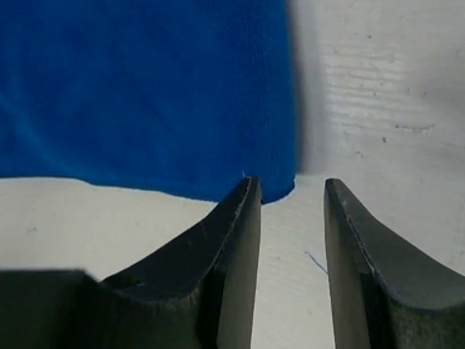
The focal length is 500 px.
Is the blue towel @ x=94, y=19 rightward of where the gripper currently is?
No
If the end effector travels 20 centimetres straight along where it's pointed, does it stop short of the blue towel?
No
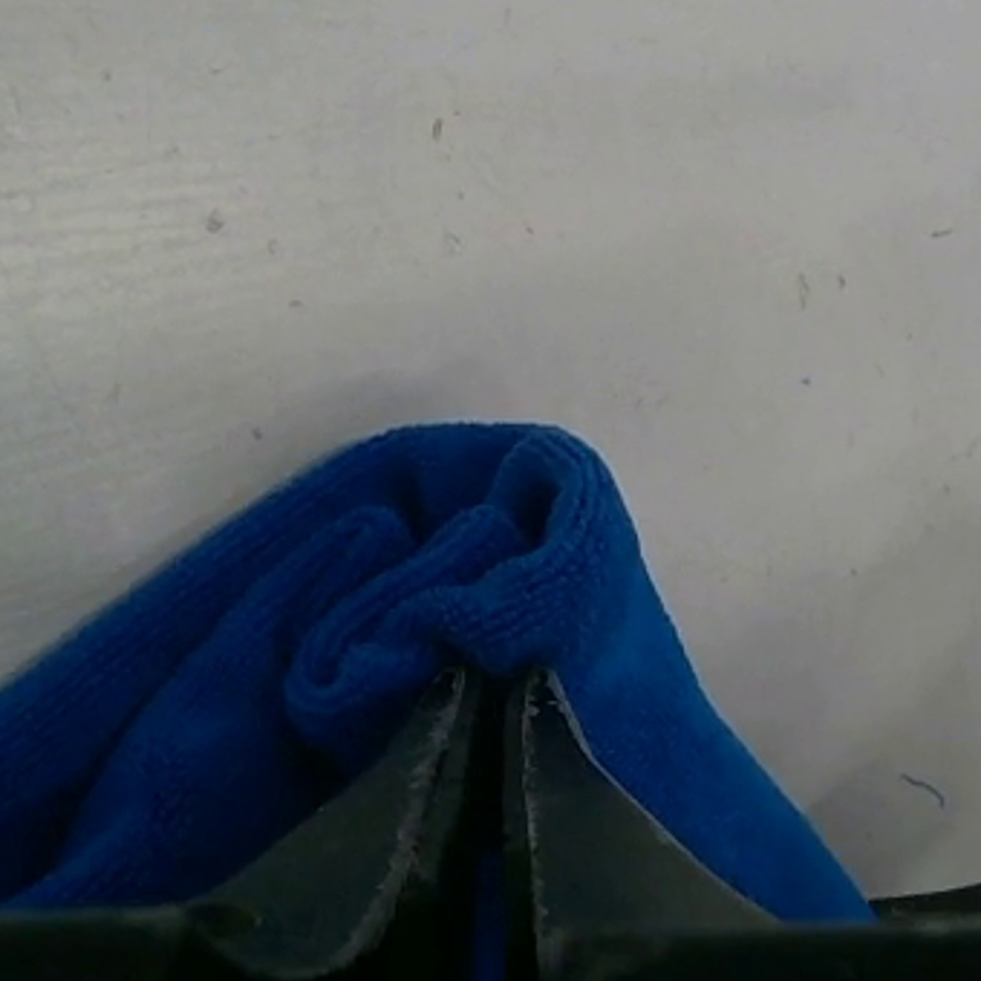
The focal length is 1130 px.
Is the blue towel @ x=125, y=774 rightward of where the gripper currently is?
No
